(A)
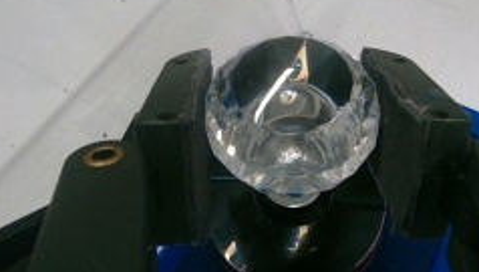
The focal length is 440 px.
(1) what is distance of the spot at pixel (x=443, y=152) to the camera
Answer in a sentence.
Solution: The spot at pixel (x=443, y=152) is at a depth of 7.4 centimeters.
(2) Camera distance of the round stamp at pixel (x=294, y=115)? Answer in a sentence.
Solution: The depth of the round stamp at pixel (x=294, y=115) is 8.0 centimeters.
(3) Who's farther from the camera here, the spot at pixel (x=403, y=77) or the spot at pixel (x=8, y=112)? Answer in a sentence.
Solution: Of the spot at pixel (x=403, y=77) and the spot at pixel (x=8, y=112), the one sitting further away is the spot at pixel (x=8, y=112).
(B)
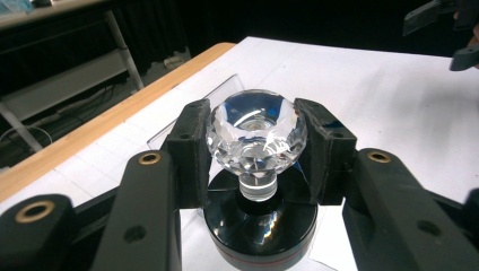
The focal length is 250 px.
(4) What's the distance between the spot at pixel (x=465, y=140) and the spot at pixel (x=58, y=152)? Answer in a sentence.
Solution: A straight line from the spot at pixel (x=465, y=140) to the spot at pixel (x=58, y=152) would be 57.6 centimeters long.
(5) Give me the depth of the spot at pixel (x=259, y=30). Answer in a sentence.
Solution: From the lens, the spot at pixel (x=259, y=30) is about 125.4 centimeters away.
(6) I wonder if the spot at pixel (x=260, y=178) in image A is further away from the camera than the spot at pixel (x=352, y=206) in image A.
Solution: Nope
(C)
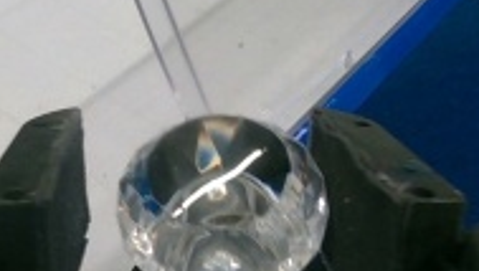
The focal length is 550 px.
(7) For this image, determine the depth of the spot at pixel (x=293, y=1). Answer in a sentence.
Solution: Along the camera's viewing axis, the spot at pixel (x=293, y=1) is 24.2 centimeters out.
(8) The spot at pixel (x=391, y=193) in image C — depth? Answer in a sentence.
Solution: Relative to the camera, the spot at pixel (x=391, y=193) in image C sits at a depth of 8.5 centimeters.
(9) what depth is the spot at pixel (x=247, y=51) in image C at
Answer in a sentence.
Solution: The camera depth at the spot at pixel (x=247, y=51) in image C is 22.1 centimeters.
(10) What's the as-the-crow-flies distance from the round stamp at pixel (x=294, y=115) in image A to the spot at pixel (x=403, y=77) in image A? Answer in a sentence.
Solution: Measured point to point, the round stamp at pixel (x=294, y=115) in image A and the spot at pixel (x=403, y=77) in image A are 2.7 centimeters apart.
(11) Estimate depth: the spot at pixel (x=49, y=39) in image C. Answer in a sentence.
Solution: Along the camera's viewing axis, the spot at pixel (x=49, y=39) in image C is 22.6 centimeters out.
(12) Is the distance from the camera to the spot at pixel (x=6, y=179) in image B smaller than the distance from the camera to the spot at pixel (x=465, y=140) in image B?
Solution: Nope
